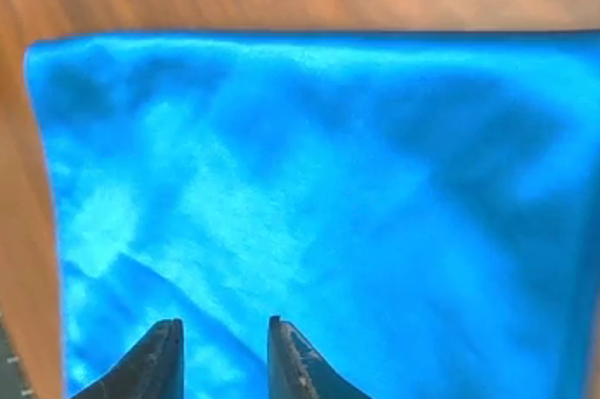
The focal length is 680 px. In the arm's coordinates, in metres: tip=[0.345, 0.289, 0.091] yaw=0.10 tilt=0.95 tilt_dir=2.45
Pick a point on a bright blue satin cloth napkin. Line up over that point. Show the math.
Bright blue satin cloth napkin: pixel (406, 193)
Going straight down, the gripper lands at: (404, 264)
Offset right in the image ≈ 0.000 m
Offset up in the image ≈ 0.021 m
Image right, in the arm's axes = (cos(yaw), sin(yaw)) = (cos(0.10), sin(0.10)) = (0.995, 0.100)
Image up, in the arm's axes = (-sin(yaw), cos(yaw)) = (-0.100, 0.995)
Move = offset right × image right + offset up × image up = 0.000 × (0.995, 0.100) + 0.021 × (-0.100, 0.995) = (-0.002, 0.021) m
Target = tip + move = (0.345, 0.289) + (-0.002, 0.021) = (0.343, 0.310) m
Distance to move = √((-0.002)² + 0.021²) = 0.021 m
Already lined up (within 0.02 m)? 0.021 ≥ 0.02, so no
